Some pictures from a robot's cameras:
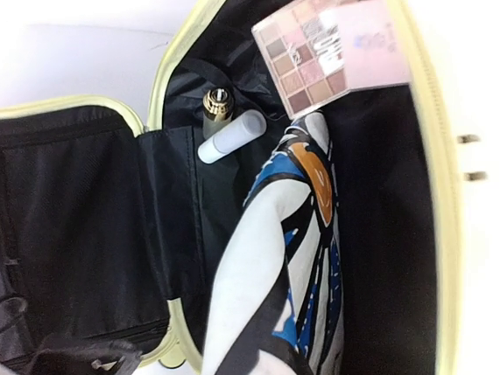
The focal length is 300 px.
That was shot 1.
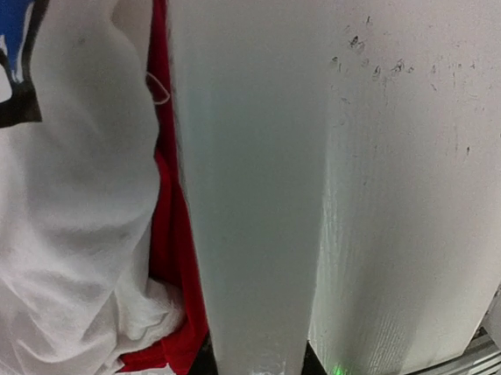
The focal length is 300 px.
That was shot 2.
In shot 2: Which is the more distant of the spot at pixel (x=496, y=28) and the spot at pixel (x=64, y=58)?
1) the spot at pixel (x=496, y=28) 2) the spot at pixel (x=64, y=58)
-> 1
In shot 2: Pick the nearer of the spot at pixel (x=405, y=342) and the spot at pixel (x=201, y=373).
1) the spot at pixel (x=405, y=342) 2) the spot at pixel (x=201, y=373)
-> 2
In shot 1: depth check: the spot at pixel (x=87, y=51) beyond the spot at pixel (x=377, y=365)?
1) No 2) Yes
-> 2
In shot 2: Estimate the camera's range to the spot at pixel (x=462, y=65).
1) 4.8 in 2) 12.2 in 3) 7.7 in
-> 1
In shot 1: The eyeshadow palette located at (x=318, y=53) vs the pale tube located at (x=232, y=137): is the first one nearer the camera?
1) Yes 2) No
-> 1
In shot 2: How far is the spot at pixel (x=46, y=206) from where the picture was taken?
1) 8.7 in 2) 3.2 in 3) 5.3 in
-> 2
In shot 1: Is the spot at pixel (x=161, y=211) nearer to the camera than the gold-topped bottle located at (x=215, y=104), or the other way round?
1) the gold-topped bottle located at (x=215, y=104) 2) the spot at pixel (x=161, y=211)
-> 1
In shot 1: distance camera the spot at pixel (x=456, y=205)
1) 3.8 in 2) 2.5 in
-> 1
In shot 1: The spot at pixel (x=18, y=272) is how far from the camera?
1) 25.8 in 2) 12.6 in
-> 2
